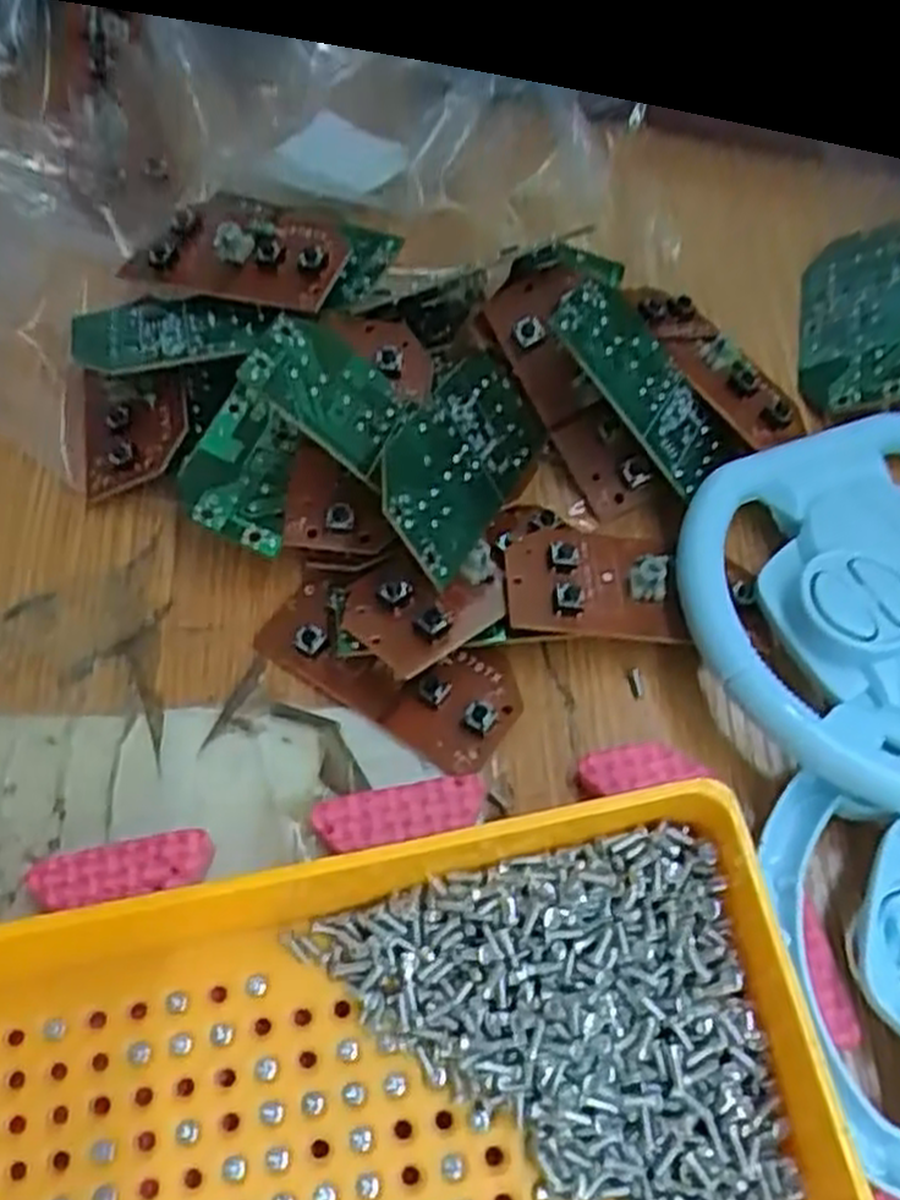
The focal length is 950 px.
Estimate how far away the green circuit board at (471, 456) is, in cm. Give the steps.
Endpoints: (513, 380), (399, 538)
Real span ≈ 4.3 cm
Apparent span = √((513 − 399)² + (538 − 380)²) = 195 px
Depth = focal length × real span / apparent span = 950 × 4.3 / 195 = 20.9 cm
